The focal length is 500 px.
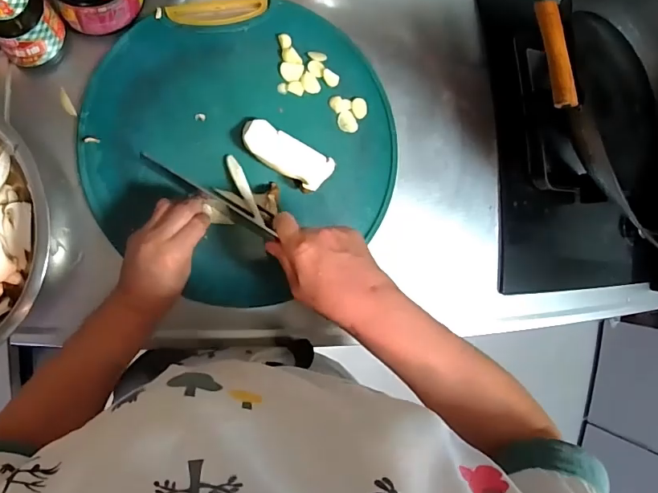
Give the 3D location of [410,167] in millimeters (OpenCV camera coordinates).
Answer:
(103, -94, 600)

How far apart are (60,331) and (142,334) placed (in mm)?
177

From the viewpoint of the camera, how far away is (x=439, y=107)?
1.987ft

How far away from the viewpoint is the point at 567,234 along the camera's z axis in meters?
0.671

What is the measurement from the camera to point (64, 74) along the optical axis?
0.478 meters

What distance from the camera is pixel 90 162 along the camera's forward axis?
0.478 metres

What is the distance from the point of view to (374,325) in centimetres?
41.3

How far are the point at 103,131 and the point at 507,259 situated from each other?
0.528m

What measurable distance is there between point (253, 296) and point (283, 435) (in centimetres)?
27.1

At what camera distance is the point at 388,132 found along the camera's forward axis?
1.908 ft

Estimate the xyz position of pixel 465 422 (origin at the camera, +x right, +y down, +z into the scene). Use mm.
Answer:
(119, 139, 377)

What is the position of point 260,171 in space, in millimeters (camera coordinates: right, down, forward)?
(-73, -82, 529)

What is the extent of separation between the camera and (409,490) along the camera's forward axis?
0.838 ft

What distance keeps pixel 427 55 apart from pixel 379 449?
0.494m

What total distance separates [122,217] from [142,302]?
0.117 m

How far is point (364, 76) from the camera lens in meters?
0.567

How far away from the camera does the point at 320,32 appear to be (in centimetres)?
54.7
